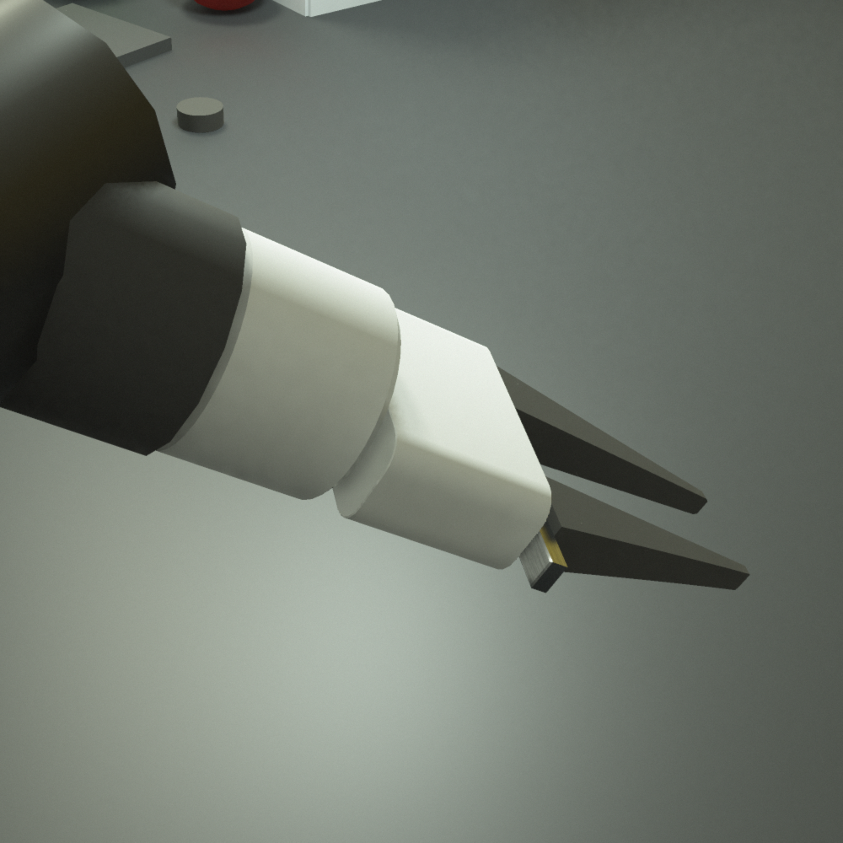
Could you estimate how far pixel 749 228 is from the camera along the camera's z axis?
835 mm

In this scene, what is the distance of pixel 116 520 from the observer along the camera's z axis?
0.593 metres

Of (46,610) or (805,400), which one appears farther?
(805,400)

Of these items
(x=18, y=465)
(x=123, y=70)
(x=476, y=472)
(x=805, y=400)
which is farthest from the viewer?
(x=805, y=400)

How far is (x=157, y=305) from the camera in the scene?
322mm

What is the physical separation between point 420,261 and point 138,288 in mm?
475

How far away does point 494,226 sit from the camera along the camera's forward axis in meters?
0.825

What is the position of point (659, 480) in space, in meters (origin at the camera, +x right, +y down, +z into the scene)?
(0.077, 0.019, 0.451)

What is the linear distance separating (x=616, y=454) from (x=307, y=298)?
5.41 inches

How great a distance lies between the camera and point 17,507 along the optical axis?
1.961 feet

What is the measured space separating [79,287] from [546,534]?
5.52 inches

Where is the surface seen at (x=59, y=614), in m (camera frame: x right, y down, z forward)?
(-0.142, 0.076, 0.546)

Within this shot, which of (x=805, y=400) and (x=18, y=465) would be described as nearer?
(x=18, y=465)

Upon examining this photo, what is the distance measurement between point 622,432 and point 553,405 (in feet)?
0.740

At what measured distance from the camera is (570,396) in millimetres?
683

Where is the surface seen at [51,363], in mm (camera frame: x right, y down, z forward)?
(-85, -13, 318)

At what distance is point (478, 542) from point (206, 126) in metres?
0.610

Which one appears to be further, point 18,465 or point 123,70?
point 18,465

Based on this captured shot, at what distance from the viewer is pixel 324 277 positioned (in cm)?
35.7

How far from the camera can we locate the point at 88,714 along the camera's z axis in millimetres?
505

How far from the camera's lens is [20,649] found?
530mm

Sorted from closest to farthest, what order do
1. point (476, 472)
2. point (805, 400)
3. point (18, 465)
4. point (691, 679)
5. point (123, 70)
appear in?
point (123, 70) < point (476, 472) < point (691, 679) < point (18, 465) < point (805, 400)

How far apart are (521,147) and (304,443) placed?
60.5 cm
